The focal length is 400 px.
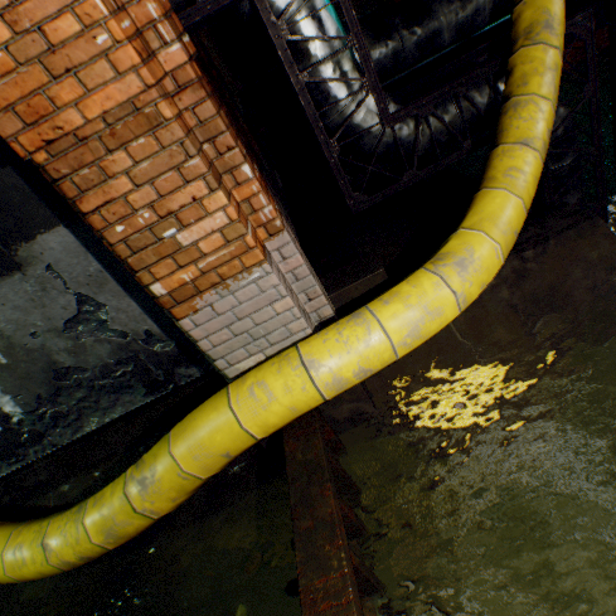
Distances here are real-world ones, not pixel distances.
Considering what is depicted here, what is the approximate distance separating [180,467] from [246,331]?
3.02ft

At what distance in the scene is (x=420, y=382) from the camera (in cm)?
304

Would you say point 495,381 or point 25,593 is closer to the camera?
point 495,381

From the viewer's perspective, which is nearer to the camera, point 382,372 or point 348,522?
point 348,522

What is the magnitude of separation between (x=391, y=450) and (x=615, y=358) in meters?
1.61

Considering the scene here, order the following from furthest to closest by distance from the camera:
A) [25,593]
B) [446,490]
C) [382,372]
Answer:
[25,593]
[382,372]
[446,490]

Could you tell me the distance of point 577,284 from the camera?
9.61 feet

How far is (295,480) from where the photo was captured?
2.29 metres

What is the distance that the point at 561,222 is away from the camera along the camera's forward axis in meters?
3.22

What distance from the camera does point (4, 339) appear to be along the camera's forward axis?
3187 mm

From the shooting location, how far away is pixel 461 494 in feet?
8.26

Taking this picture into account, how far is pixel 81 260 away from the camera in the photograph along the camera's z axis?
293 cm

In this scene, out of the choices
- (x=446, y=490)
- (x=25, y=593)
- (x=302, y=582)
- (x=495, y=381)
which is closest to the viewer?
(x=302, y=582)

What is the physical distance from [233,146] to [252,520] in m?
2.51

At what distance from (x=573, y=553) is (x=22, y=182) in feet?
12.4

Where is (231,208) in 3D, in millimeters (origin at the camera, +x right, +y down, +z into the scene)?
(-403, -536, 2180)

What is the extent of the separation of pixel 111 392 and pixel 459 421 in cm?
283

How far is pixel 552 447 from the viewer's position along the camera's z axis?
245 cm

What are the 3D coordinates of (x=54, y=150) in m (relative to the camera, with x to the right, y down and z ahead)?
(-1.16, -0.73, 1.94)

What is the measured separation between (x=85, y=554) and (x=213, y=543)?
884mm

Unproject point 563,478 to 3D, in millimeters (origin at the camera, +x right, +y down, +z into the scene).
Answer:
(1518, 1005, 2305)

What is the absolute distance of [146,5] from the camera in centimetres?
187
